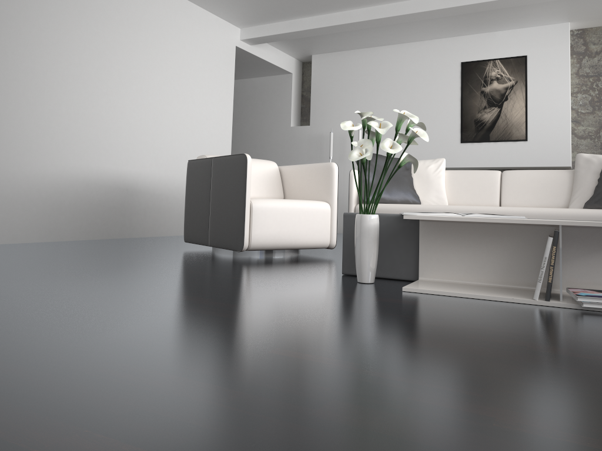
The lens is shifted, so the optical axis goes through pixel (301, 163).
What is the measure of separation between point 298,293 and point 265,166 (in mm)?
2093

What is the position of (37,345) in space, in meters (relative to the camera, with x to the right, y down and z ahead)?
(-0.60, 0.42, 1.19)

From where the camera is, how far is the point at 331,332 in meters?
1.40

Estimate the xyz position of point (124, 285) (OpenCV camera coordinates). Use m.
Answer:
(-0.71, 0.49, 2.07)

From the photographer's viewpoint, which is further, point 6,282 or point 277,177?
point 277,177

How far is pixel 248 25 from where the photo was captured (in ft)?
20.5

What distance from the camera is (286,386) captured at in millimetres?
969

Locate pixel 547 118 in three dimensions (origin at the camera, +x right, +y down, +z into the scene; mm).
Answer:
(2780, -503, 5836)

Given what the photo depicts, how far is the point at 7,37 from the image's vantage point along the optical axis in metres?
3.79

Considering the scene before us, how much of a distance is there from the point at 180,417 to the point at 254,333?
1.83ft

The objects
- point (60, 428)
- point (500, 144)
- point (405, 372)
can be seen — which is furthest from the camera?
point (500, 144)

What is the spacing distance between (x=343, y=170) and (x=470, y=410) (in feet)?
20.1

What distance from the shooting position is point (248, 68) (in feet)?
24.0

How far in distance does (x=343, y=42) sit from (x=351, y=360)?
6.00 metres

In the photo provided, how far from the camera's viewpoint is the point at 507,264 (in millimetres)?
2238

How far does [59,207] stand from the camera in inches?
163

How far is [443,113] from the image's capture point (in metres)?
6.41

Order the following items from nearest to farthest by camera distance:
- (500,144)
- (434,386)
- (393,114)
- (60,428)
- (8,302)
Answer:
(60,428), (434,386), (8,302), (500,144), (393,114)

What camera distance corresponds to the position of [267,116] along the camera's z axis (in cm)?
766

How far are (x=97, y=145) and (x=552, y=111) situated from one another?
480 cm

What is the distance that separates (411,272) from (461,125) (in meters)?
4.20

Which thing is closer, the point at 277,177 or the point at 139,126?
the point at 277,177

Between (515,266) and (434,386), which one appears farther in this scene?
(515,266)
